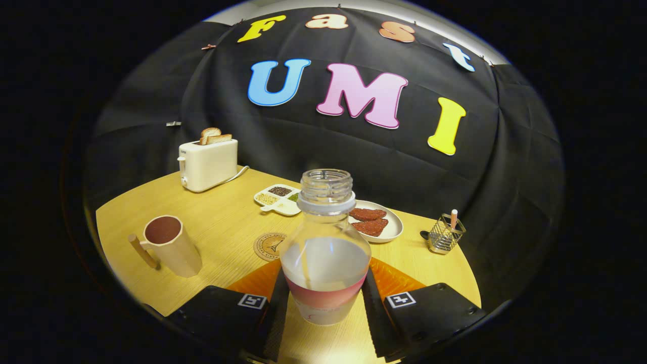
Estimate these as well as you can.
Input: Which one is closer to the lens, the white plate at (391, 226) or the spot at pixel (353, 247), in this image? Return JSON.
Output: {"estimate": "spot at pixel (353, 247)"}
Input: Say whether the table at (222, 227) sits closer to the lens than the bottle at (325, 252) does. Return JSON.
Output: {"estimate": false}
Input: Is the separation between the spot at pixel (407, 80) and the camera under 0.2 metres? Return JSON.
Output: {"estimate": false}
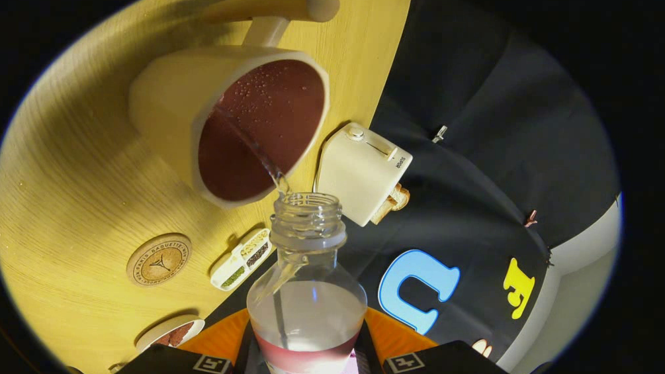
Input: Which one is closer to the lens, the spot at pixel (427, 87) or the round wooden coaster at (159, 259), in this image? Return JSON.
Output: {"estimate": "round wooden coaster at (159, 259)"}
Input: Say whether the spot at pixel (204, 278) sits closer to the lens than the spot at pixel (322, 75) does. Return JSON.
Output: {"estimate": false}
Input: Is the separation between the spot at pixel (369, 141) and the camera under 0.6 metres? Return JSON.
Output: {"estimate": true}
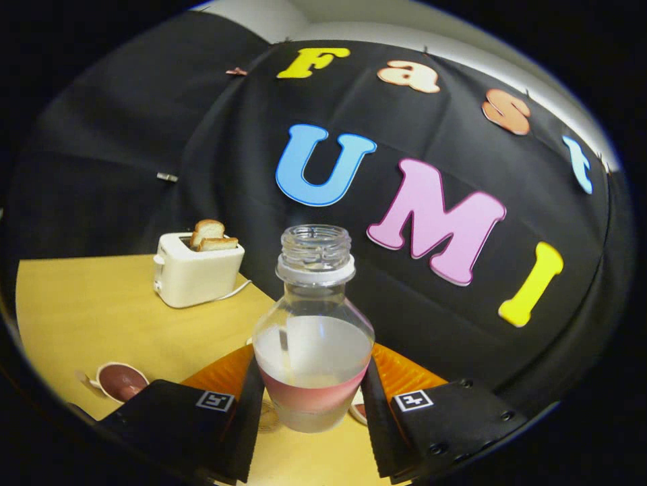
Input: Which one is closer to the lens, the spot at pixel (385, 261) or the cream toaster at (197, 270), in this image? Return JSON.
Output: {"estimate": "cream toaster at (197, 270)"}
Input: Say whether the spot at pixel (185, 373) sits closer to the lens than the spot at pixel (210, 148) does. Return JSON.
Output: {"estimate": true}
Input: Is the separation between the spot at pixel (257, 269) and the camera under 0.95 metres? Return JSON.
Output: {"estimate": true}
